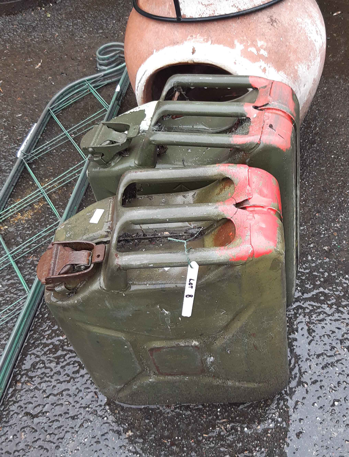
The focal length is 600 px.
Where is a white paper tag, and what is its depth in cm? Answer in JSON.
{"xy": [190, 289], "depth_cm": 79.8}
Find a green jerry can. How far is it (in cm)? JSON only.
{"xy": [170, 295], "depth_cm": 82.1}
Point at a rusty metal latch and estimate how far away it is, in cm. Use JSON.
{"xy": [69, 261], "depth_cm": 82.2}
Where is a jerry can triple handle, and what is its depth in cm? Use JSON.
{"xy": [185, 214], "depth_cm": 79.2}
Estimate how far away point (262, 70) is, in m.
1.122
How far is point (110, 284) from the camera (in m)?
0.808
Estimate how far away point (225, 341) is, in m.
0.893
